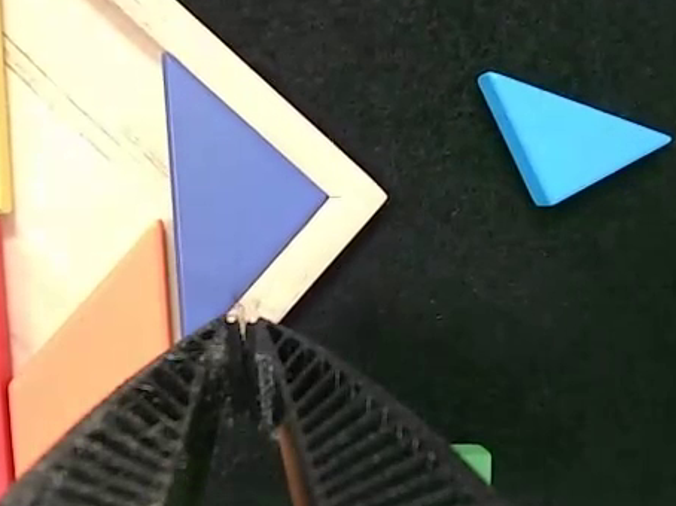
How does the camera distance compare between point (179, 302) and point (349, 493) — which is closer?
point (349, 493)

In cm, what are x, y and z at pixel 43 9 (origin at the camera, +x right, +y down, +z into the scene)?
(-6.4, -5.3, 14.5)

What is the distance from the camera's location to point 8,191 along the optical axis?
0.144m

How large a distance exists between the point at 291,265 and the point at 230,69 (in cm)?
4.5

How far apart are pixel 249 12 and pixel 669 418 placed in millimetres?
140

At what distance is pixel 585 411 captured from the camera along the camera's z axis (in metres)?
0.165

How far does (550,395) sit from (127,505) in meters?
0.111

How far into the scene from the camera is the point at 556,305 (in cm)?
16.3

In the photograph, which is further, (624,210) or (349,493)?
(624,210)

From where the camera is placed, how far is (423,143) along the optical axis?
6.19 inches

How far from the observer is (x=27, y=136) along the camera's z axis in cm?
14.6

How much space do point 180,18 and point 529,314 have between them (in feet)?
0.343

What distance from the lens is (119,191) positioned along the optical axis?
148mm

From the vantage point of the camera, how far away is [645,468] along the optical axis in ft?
0.548

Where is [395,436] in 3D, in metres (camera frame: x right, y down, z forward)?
(0.008, 0.026, 0.096)

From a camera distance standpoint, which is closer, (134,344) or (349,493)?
(349,493)

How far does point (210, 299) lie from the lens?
147 millimetres

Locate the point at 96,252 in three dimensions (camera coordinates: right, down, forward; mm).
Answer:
(-54, 0, 148)

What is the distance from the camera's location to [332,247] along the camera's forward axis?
150mm

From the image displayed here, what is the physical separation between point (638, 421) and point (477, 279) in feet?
0.177

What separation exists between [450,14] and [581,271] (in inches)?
2.69
